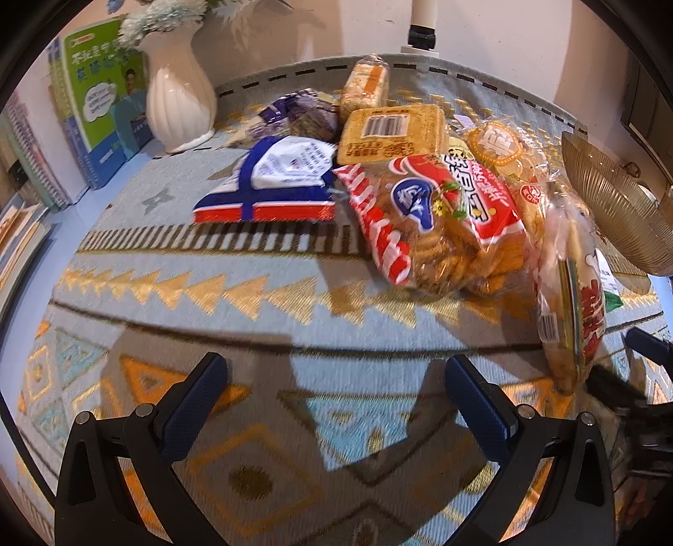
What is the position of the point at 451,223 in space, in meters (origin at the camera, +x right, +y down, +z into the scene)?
(0.052, -0.025, 0.104)

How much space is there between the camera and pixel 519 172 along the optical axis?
17.0 centimetres

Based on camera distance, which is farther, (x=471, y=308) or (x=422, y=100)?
(x=422, y=100)

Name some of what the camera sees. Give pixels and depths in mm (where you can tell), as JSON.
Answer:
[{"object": "white vase", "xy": [176, 97], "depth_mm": 196}, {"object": "big red biscuit bag", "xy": [442, 222], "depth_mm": 105}, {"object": "yellow barcode pack", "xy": [390, 134], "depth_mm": 154}, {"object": "clear cracker bag", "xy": [567, 311]}]

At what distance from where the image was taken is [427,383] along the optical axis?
10.9 cm

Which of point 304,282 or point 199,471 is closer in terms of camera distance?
point 199,471

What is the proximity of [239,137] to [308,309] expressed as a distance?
14.9 cm

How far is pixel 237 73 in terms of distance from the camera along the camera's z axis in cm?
27.5

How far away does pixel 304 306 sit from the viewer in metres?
0.133

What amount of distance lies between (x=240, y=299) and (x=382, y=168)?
10.3cm

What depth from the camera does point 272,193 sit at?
14.3 centimetres

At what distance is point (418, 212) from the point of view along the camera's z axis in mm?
105

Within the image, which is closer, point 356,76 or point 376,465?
point 376,465

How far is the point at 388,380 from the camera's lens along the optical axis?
110 millimetres

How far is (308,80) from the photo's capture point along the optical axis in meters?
0.247

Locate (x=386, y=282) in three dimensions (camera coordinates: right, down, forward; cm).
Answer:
(3.0, 0.1, 14.2)

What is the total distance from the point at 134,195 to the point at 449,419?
13.03 inches

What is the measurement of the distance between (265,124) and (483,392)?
0.708 feet
